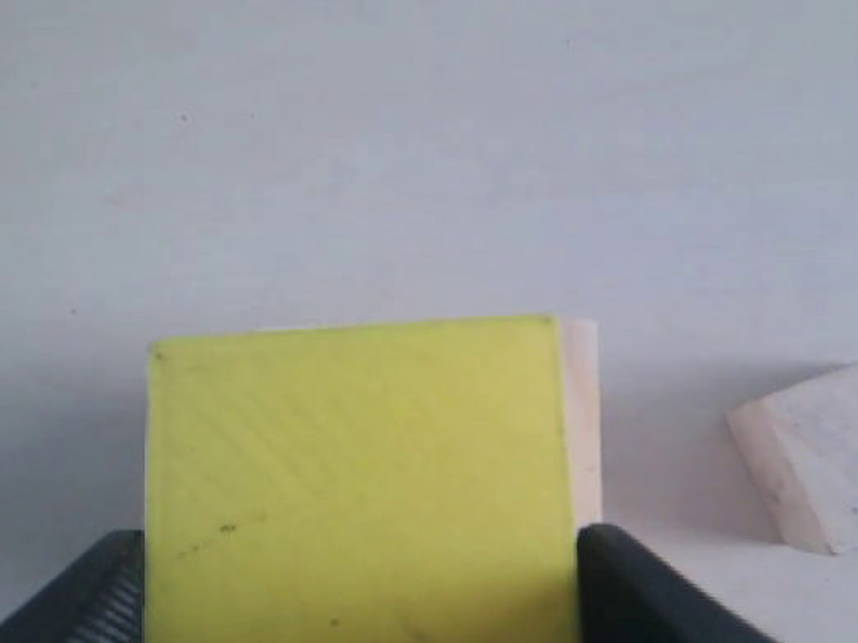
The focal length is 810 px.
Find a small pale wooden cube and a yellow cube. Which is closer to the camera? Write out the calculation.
Small pale wooden cube: at (809, 436), depth ≈ 19.4 cm
Yellow cube: at (364, 596), depth ≈ 10.7 cm
Comparison: 10.7 < 19.4
Closer to the camera: yellow cube
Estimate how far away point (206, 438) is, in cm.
11.3
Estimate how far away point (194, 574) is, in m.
0.110
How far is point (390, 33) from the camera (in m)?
0.277
